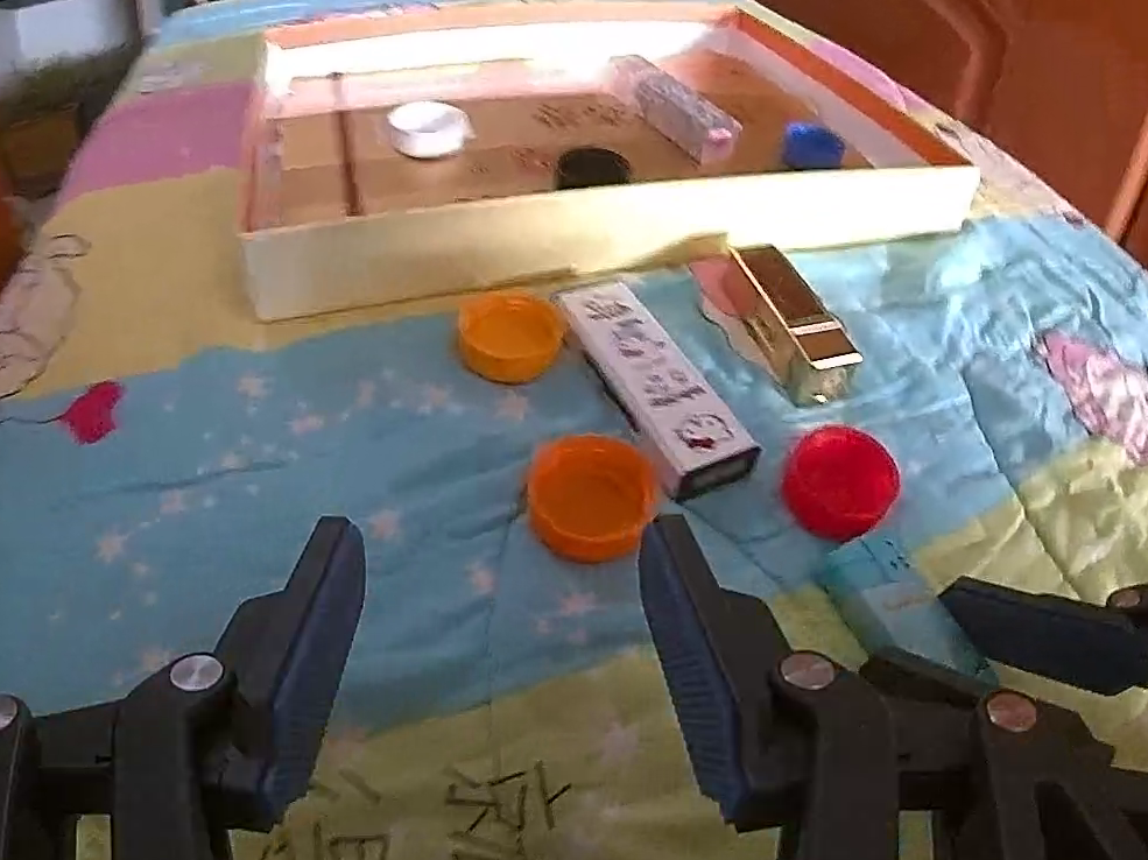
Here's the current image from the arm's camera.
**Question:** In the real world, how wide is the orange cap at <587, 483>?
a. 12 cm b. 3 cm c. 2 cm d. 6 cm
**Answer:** b

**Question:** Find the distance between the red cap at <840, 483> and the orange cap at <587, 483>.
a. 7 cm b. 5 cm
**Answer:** a

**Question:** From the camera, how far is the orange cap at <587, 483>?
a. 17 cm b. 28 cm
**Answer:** a

